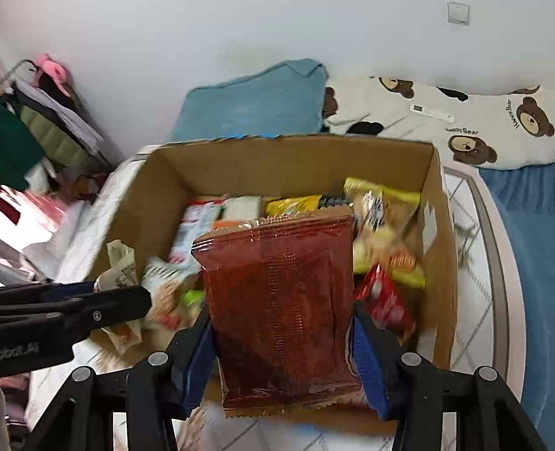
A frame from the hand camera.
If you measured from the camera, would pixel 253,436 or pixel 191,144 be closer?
Pixel 253,436, I think.

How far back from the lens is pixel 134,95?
123.4 centimetres or so.

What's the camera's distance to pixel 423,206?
Roughly 24.9 centimetres.

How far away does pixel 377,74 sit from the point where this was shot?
The depth is 82.4 centimetres.

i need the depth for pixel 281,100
About 91.0 centimetres.

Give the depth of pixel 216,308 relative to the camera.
9.9 centimetres, roughly.

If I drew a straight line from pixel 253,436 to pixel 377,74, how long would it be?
103.8 centimetres

